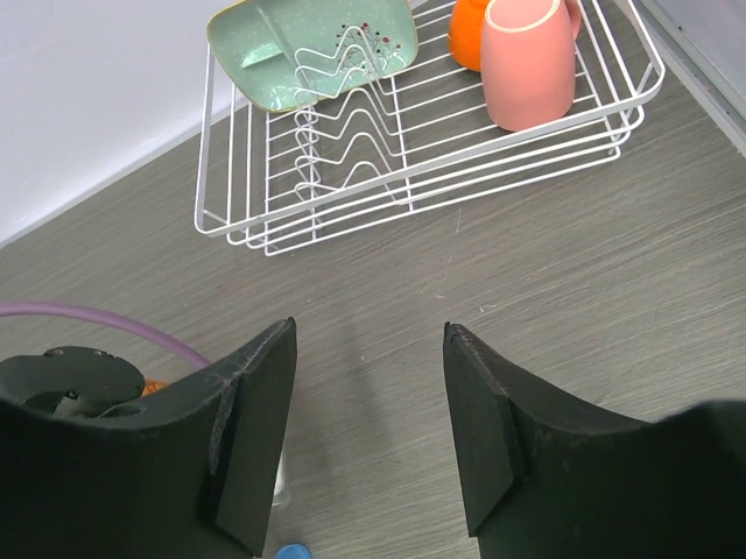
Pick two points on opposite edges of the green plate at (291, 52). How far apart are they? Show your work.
True size: about 22.5 cm
Opposite edges: (216, 55), (415, 55)
Size in pixels = 415 - 216 = 199 px
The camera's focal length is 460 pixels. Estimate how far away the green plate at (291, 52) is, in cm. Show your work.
Distance from the camera = focal length * true size / size in pixels = 460 * 22.5 / 199 = 52.0 cm
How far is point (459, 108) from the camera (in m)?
0.49
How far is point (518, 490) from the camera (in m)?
0.07
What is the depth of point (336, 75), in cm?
53.9
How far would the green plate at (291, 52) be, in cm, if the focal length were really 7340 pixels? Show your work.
Distance from the camera = focal length * true size / size in pixels = 7340 * 22.5 / 199 = 829.9 cm
